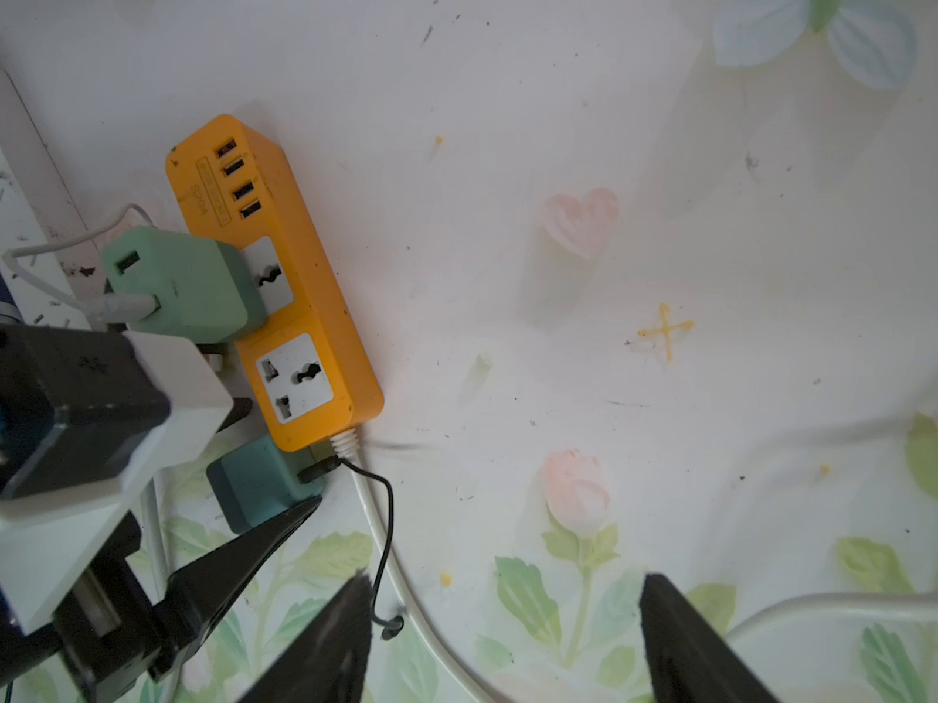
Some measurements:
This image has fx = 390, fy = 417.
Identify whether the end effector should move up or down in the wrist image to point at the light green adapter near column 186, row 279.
Up
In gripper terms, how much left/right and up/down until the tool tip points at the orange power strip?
Left by 3.4 inches and up by 0.2 inches
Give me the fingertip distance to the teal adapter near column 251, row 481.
Roughly 7.1 inches
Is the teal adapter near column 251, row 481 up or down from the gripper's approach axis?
Down
